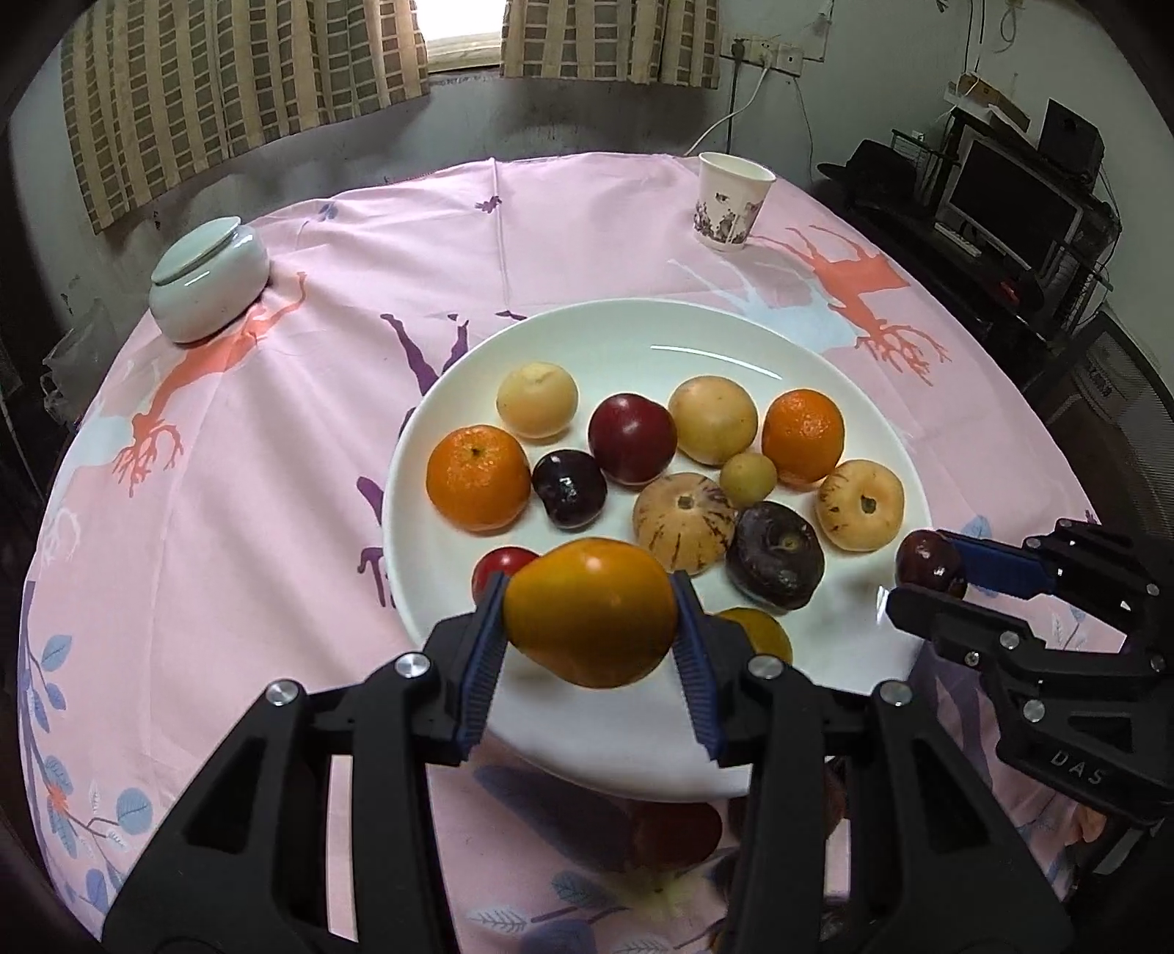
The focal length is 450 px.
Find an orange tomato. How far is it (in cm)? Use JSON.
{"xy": [593, 607], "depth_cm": 9.6}
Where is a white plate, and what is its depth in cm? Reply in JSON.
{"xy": [625, 743], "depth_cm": 13.8}
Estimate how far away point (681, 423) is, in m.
0.211
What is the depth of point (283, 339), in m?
0.285
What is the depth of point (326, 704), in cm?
6.8
